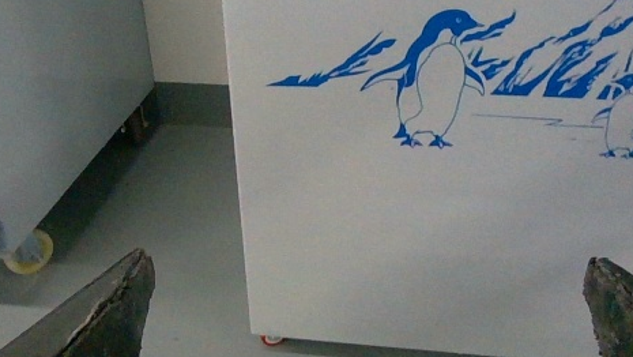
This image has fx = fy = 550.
> Is the fridge near (490, 25) positioned less than 70 centimeters from the arm's fingertips? Write 1 for yes and 0 for no.
1
